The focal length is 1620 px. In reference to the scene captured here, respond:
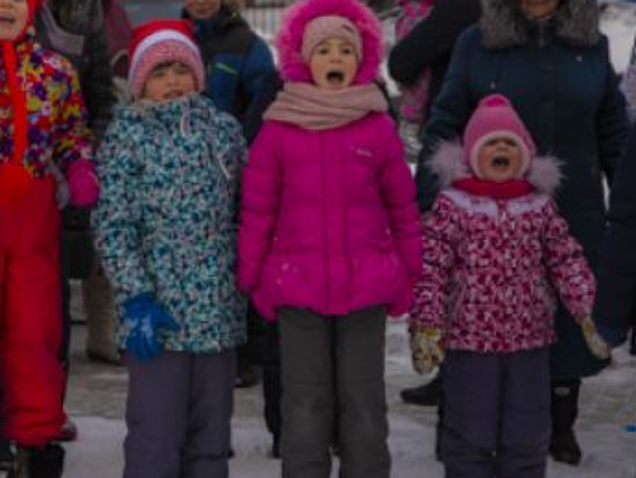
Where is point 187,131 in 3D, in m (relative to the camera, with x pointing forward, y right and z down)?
(5.37, -0.43, -0.35)

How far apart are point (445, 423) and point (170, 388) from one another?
1104 millimetres

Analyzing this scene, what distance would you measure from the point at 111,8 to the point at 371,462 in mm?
3437

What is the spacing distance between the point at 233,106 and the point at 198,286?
243 centimetres

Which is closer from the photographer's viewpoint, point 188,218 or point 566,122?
point 188,218

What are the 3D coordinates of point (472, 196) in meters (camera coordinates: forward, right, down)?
(5.68, 0.53, -0.15)

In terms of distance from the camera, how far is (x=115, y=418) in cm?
732

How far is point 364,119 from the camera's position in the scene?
5390 mm

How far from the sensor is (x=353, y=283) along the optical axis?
5.30 meters

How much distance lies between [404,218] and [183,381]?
903 mm

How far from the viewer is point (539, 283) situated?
5.67m

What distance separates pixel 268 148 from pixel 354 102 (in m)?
0.32

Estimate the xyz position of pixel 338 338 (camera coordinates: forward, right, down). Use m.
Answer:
(5.43, 0.07, 0.33)

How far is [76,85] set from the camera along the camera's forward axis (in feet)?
18.8

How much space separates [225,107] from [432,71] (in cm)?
104

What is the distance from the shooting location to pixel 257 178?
5.30 metres

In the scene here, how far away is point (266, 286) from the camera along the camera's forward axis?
17.4 feet

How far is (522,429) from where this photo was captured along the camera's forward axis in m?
5.71

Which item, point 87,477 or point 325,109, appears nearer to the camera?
point 325,109

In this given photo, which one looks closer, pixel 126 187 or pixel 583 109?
pixel 126 187

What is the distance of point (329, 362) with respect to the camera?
5.43 m
